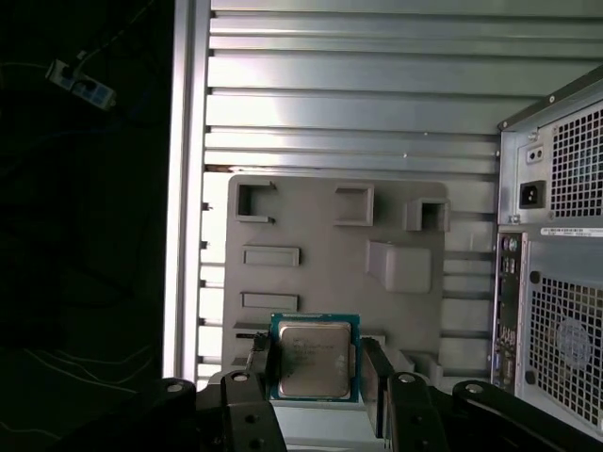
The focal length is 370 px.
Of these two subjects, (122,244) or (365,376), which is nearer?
(365,376)

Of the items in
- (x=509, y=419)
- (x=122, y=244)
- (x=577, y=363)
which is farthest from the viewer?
(x=122, y=244)

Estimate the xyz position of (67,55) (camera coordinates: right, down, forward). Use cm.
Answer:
(-78.2, -60.1, 124.3)

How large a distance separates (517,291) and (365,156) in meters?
0.187

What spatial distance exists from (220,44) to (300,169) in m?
0.153

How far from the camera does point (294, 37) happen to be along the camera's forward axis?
381mm

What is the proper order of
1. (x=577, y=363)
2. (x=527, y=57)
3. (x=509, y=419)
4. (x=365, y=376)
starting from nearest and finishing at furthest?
(x=509, y=419) → (x=365, y=376) → (x=577, y=363) → (x=527, y=57)

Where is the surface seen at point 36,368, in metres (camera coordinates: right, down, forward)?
(-0.905, 0.466, 1.268)

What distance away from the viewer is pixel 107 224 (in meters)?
1.236

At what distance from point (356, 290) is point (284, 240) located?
88 millimetres

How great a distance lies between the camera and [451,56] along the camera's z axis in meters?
0.374

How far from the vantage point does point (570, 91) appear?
0.868 feet

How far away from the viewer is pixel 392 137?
378 mm

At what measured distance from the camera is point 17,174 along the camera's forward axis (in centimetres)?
124.2

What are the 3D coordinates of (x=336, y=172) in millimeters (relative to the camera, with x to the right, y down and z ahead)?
(38, -62, 382)

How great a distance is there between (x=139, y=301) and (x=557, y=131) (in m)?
1.239

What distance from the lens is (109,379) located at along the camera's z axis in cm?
125.4

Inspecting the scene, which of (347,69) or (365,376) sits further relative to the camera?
(347,69)

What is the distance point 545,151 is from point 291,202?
230 millimetres

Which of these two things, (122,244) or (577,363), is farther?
(122,244)

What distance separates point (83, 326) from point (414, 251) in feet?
4.366

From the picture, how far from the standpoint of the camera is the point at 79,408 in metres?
1.265

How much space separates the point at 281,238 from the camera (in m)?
0.376
